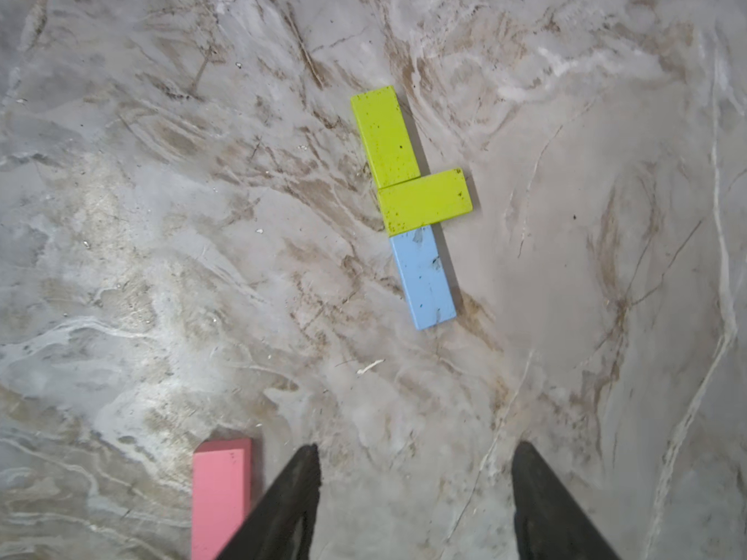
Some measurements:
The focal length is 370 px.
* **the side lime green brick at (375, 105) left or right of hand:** Left.
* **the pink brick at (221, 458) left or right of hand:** Left.
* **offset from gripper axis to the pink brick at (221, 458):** 5 inches to the left, 4 inches down.
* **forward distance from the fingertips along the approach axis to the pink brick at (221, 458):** 3 inches.
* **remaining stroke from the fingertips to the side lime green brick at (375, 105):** 8 inches.
